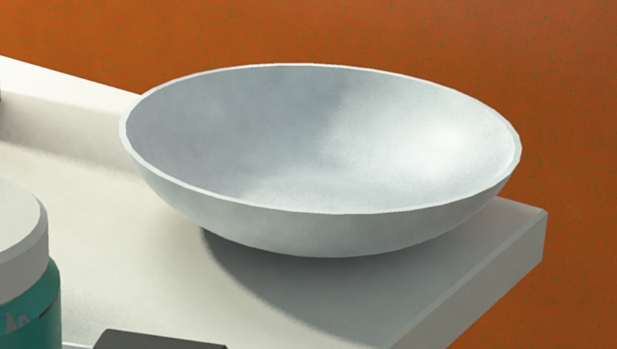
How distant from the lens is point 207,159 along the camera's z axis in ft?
2.204

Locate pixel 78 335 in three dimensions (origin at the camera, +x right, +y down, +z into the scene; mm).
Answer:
(-89, 62, 535)

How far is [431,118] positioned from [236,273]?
0.153m

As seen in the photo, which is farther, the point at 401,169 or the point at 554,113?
the point at 554,113

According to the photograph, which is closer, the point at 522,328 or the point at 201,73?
the point at 201,73

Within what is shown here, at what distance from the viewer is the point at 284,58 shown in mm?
916

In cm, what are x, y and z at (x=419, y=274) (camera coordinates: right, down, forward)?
(4.8, 4.3, 59.8)

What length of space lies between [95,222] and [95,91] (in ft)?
0.565

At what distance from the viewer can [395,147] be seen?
692 mm

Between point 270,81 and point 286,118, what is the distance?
0.021 m

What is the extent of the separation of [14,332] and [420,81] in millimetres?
385

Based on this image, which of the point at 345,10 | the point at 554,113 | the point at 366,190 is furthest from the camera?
the point at 345,10

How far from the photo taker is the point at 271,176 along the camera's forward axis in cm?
67.6

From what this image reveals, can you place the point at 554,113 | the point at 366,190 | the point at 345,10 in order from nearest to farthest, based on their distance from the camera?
the point at 366,190, the point at 554,113, the point at 345,10

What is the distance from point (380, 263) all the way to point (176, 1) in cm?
39.8

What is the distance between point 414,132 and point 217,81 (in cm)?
10.2

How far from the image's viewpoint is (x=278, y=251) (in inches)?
23.00

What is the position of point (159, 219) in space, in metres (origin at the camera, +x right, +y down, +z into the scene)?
(-0.068, 0.021, 0.635)

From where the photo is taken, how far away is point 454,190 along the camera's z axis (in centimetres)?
64.9

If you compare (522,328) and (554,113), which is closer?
(554,113)

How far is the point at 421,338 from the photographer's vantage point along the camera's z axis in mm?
569

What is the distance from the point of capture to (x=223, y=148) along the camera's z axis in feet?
2.239

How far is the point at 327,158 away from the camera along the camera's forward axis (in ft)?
2.276
